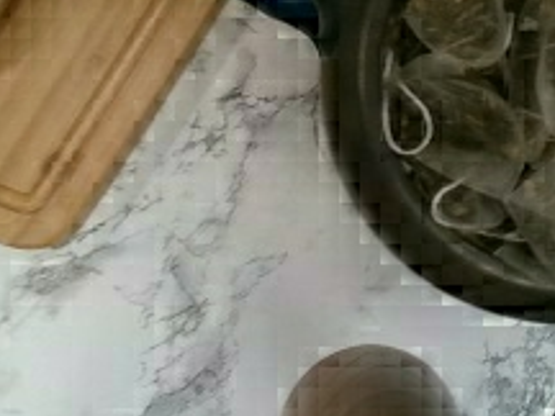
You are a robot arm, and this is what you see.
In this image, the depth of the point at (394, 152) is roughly 9.3 in.
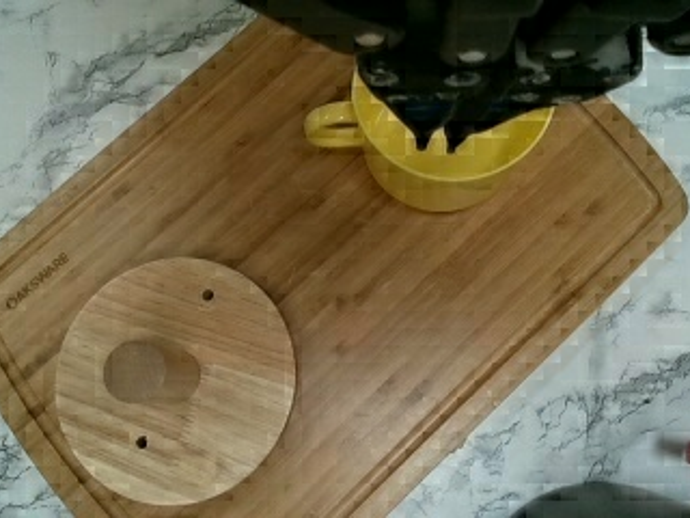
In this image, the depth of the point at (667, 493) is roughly 15.8 in.
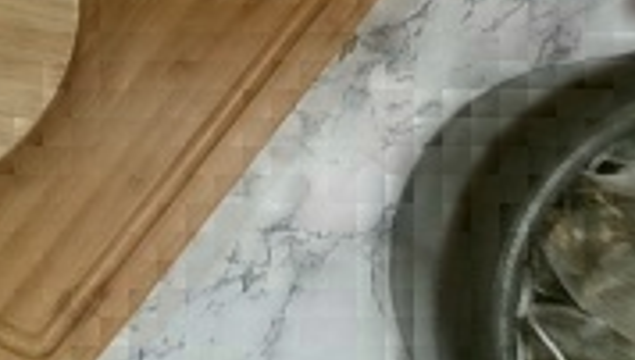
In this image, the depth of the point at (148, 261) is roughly 16.5 in.
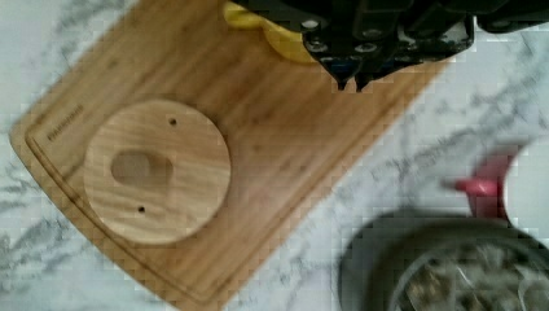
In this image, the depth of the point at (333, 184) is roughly 16.1 in.
